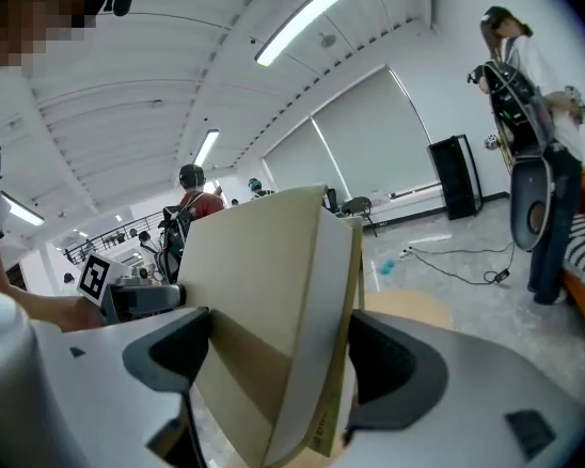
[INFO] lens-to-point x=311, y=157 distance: 3.30 metres
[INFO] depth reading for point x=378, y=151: 2.52 metres
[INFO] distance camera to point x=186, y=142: 2.16 metres
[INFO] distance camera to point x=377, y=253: 2.02 metres
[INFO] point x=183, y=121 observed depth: 1.78 metres
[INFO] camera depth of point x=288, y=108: 2.84 metres
